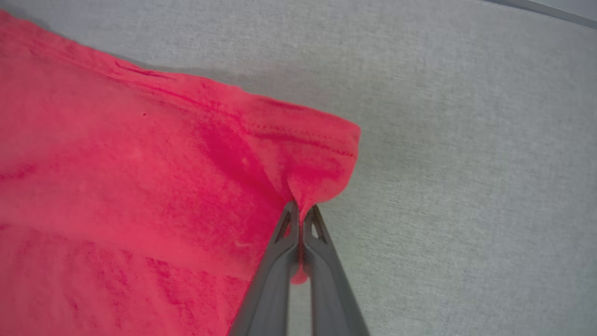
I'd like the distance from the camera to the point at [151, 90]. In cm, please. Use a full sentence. The point at [151, 90] lies at roughly 15.2 cm from the camera.
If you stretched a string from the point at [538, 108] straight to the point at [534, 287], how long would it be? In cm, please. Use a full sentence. The straight-line distance between the point at [538, 108] and the point at [534, 287] is 12.6 cm.
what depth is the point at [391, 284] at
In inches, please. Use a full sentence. The point at [391, 284] has a depth from the camera of 6.4 in.
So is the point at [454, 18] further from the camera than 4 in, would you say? yes
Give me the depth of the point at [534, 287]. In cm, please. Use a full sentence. The camera is separated from the point at [534, 287] by 15.6 cm.
